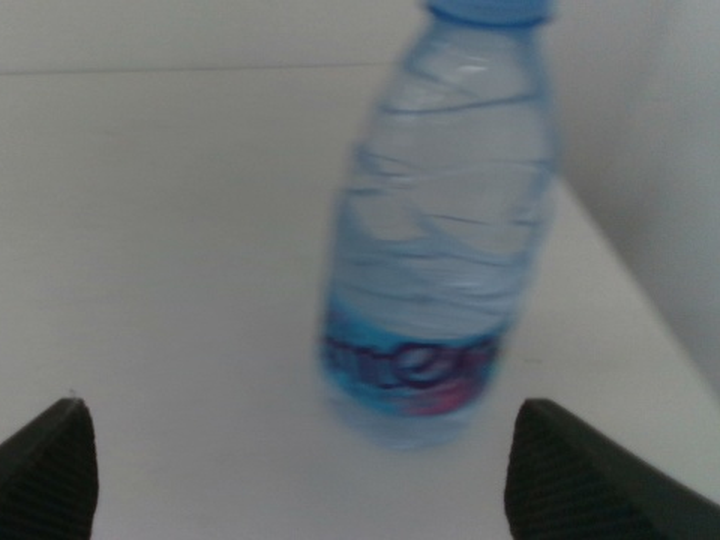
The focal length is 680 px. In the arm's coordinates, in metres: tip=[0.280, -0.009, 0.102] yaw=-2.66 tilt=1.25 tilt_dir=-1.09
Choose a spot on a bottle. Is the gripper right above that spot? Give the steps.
Bottle: pixel (443, 207)
Where the gripper would land: below the image
Gap right in the image ≈ 0.040 m
Gap up in the image ≈ 0.078 m
Image right, in the arm's axes = (cos(yaw), sin(yaw)) = (cos(-2.66), sin(-2.66)) = (-0.886, -0.463)
Image up, in the arm's axes = (-sin(yaw), cos(yaw)) = (0.463, -0.886)
Move = gap right * image right + gap up * image up = 0.040 * (-0.886, -0.463) + 0.078 * (0.463, -0.886) = (0.001, -0.088) m
Target = tip + move = (0.280, -0.009) + (0.001, -0.088) = (0.281, -0.097) m
Length of the move = sqrt(0.001^2 + (-0.088)^2) = 0.088 m
Lined up (within 0.02 m)? 0.088 >= 0.02, so no
